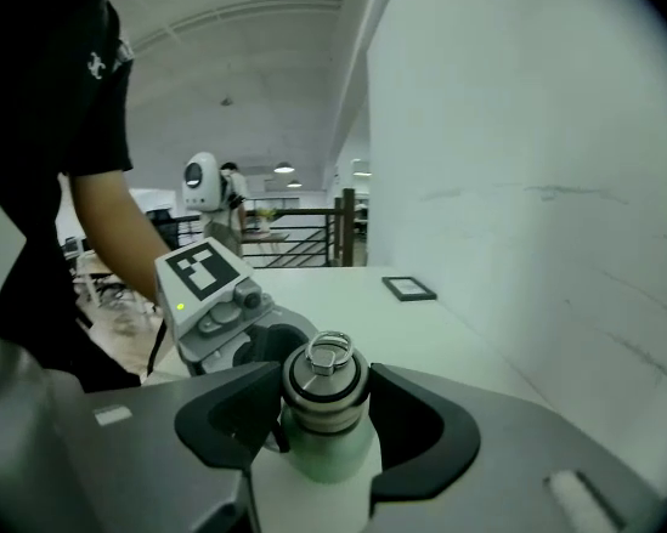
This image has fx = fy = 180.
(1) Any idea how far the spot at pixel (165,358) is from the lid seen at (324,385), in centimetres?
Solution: 34.6 cm
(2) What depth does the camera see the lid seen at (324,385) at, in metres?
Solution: 0.081 m
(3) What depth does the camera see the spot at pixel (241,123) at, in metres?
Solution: 2.950 m
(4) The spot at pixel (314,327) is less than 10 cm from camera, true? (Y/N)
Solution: N
